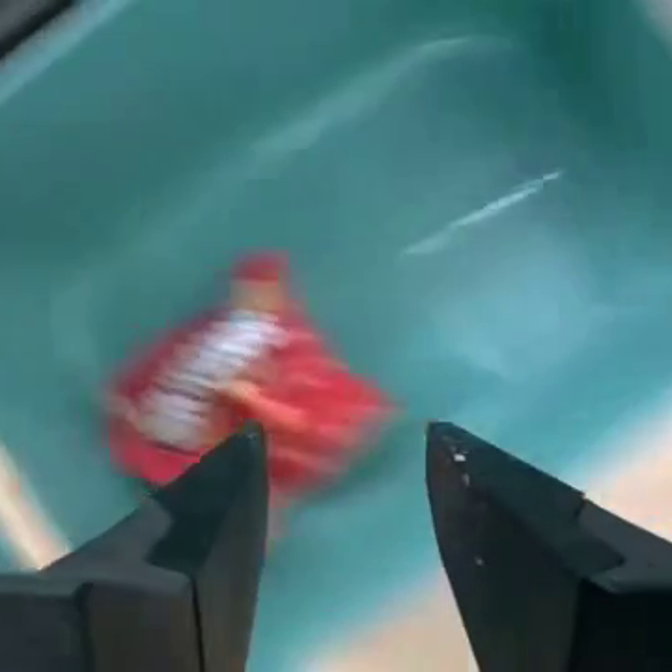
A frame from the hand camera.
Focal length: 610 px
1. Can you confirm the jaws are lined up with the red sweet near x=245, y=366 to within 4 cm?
yes
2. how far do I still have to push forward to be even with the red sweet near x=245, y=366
7.4 cm
